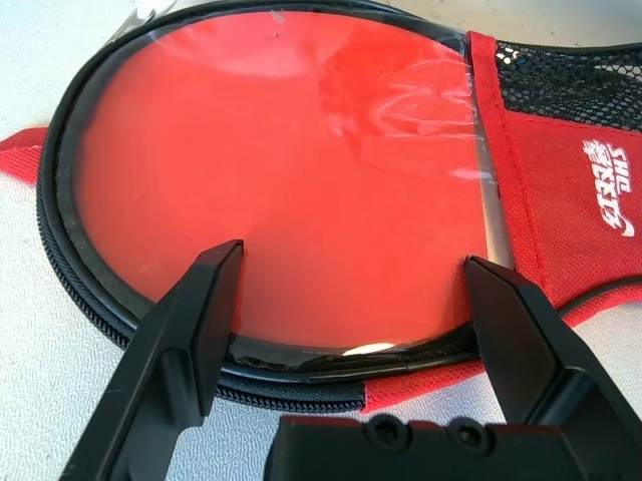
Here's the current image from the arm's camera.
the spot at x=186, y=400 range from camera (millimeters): 81
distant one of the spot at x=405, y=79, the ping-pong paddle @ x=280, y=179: spot at x=405, y=79
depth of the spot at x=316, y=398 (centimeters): 10
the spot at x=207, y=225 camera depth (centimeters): 13
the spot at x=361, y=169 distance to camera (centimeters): 14
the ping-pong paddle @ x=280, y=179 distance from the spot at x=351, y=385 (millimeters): 71
